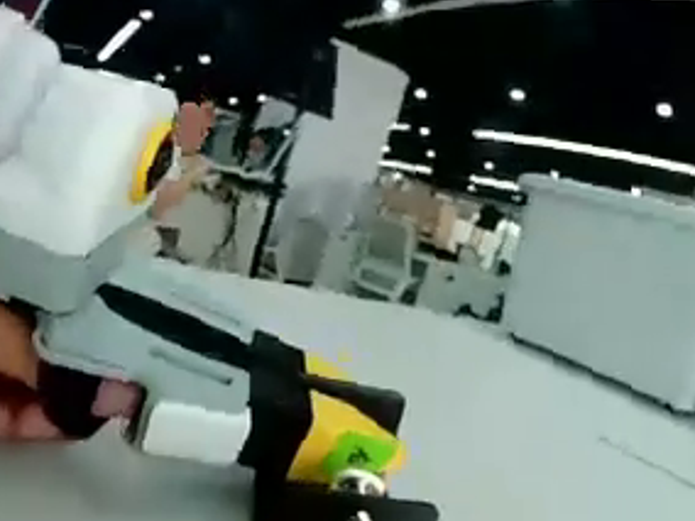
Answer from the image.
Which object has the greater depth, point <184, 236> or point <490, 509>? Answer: point <184, 236>
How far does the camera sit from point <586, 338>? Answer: 29.4 in
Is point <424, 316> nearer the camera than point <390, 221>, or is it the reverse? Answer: point <424, 316>
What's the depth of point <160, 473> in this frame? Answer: 7.2 in
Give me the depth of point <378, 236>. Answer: 139.5 in
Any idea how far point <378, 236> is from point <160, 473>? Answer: 133.1 in
